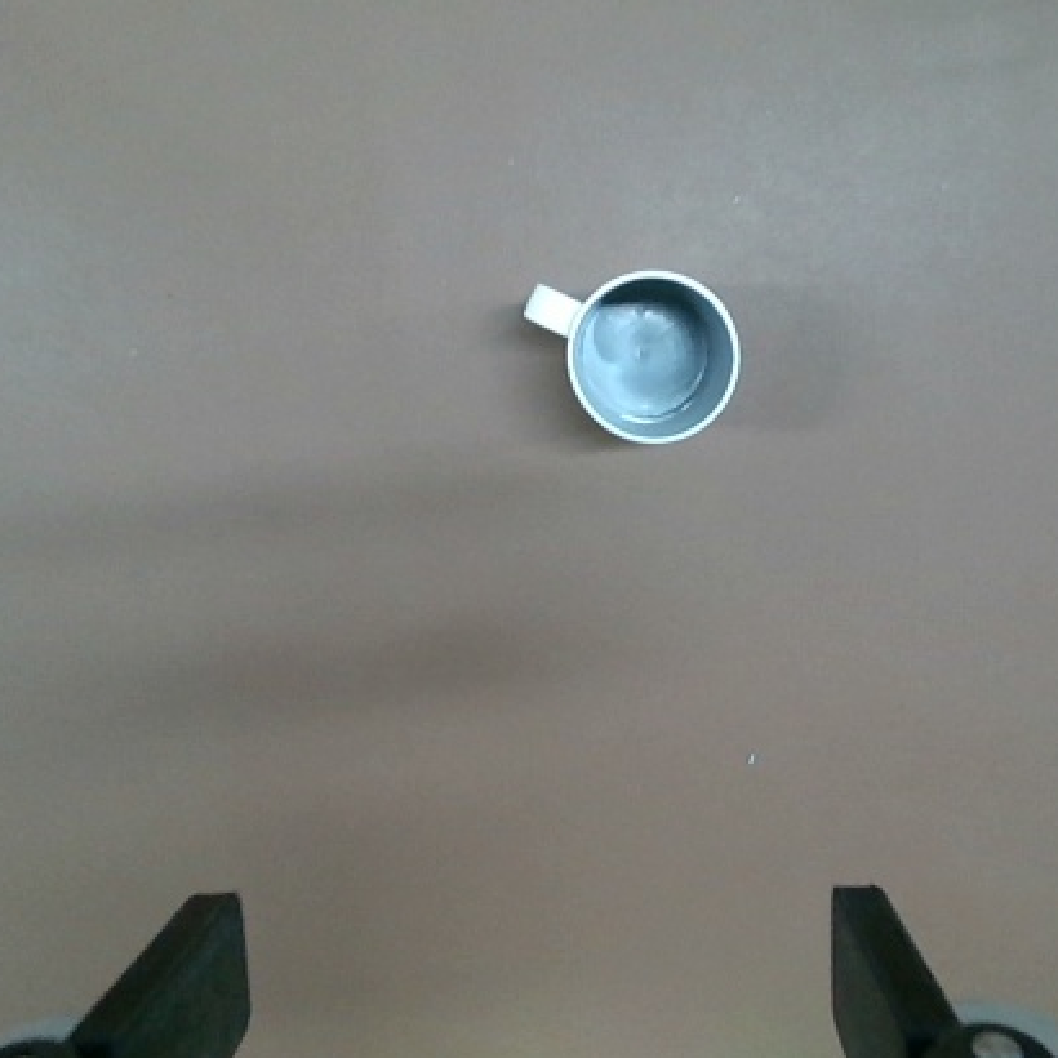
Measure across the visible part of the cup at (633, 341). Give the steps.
Real span ~ 8.9 cm
Opposite edges: (623, 276), (650, 442)
Span in the image = sqrt((650 - 623)**2 + (442 - 276)**2) = 168 px
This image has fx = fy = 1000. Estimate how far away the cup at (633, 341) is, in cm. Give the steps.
Depth = focal length * real span / span in the image = 1000 * 8.9 / 168 = 53.0 cm
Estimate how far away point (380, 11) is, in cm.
53.4
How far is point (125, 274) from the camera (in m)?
0.562
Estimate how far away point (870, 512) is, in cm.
59.0
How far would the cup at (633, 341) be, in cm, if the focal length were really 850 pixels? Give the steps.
Depth = focal length * real span / span in the image = 850 * 8.9 / 168 = 45.0 cm
